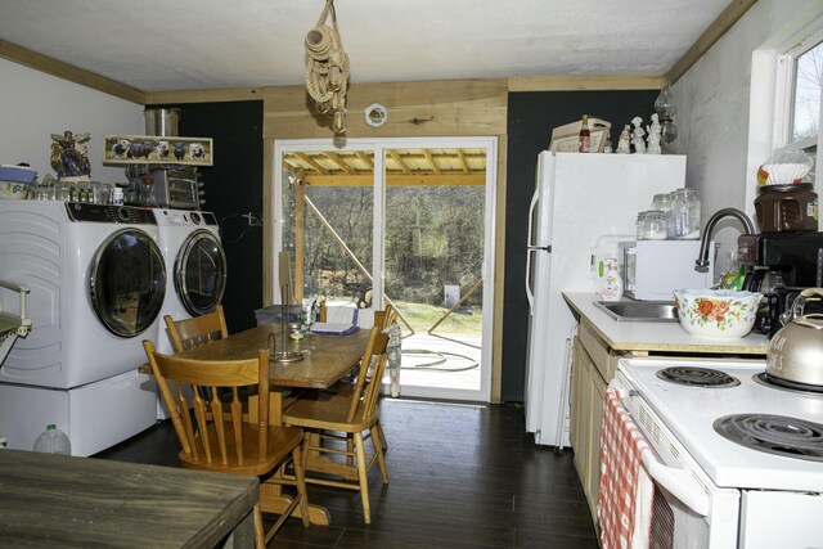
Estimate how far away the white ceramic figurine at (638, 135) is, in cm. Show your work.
Edges: (637, 116), (638, 153)
Actual span ≈ 23.0 cm
Apparent span = √((638 - 637)² + (153 - 116)²) = 37 px
Focal length ≈ 540 px
Distance from the camera = focal length · actual span / apparent span = 540 · 23.0 / 37 = 335.7 cm
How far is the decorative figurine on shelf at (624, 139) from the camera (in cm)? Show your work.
Edges: (625, 124), (625, 153)
Actual span ≈ 17.9 cm
Apparent span = 153 - 124 = 29 px
Distance from the camera = focal length · actual span / apparent span = 540 · 17.9 / 29 = 333.3 cm
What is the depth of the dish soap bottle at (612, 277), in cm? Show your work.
Edges: (612, 258), (612, 301)
Actual span ≈ 23.3 cm
Apparent span = 301 - 258 = 43 px
Distance from the camera = focal length · actual span / apparent span = 540 · 23.3 / 43 = 292.6 cm
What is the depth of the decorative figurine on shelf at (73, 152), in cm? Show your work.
Edges: (69, 130), (69, 179)
Actual span ≈ 31.9 cm
Apparent span = 179 - 130 = 49 px
Distance from the camera = focal length · actual span / apparent span = 540 · 31.9 / 49 = 351.6 cm
